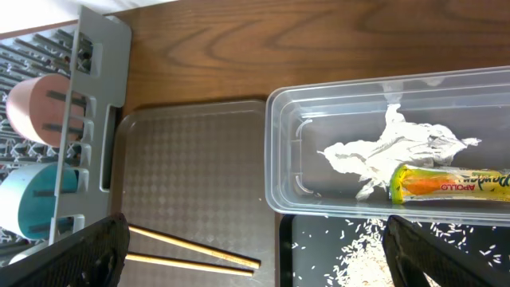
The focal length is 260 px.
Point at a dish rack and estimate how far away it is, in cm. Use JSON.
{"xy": [80, 51], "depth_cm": 41.0}
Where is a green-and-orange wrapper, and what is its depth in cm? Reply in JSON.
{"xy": [420, 183], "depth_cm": 28.6}
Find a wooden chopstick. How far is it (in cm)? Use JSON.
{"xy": [169, 239], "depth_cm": 40.7}
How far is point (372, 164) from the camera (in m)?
0.310
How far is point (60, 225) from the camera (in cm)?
37.1
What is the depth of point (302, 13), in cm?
39.5
